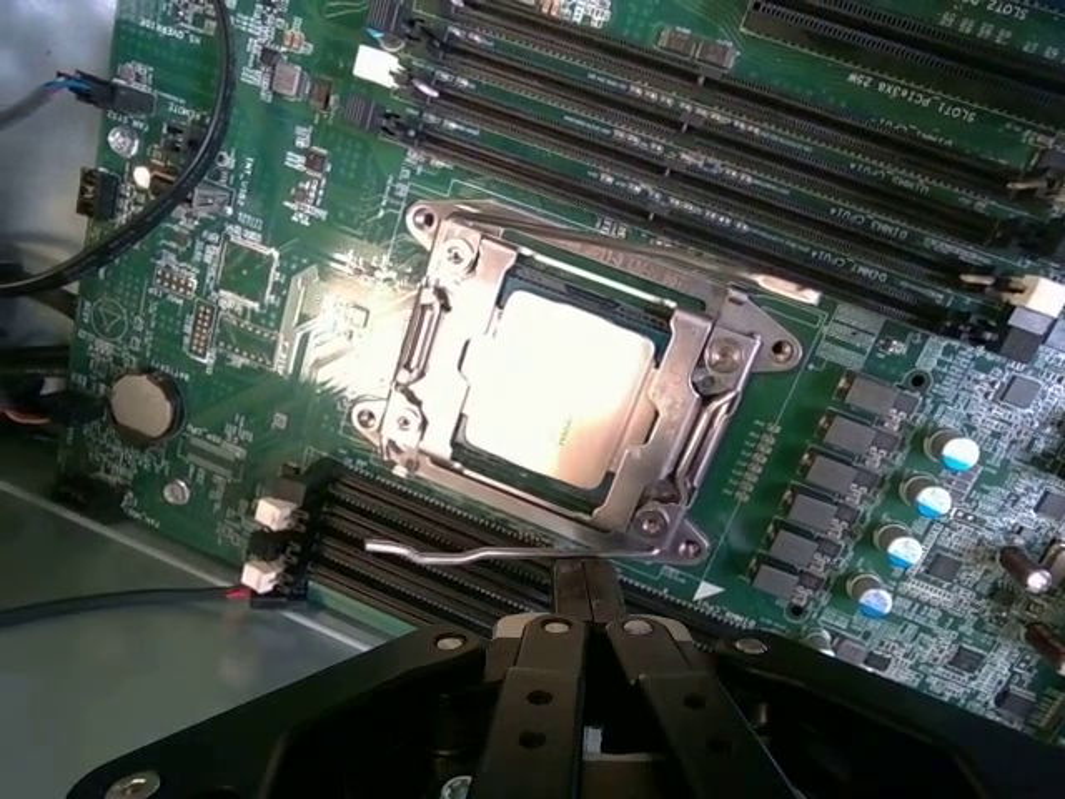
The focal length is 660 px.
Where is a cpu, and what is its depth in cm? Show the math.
Position in the image: (556, 387)
Edges: (468, 352), (627, 420)
Size in the image = sqrt((627 - 468)^2 + (420 - 352)^2) = 173 px
Real size: about 4.3 cm
Depth = focal length * real size / size in the image = 660 * 4.3 / 173 = 16.4 cm
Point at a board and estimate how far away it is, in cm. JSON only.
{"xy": [343, 310], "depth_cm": 17.6}
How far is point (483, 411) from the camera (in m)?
0.167
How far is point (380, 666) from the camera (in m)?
0.094
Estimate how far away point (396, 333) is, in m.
0.174
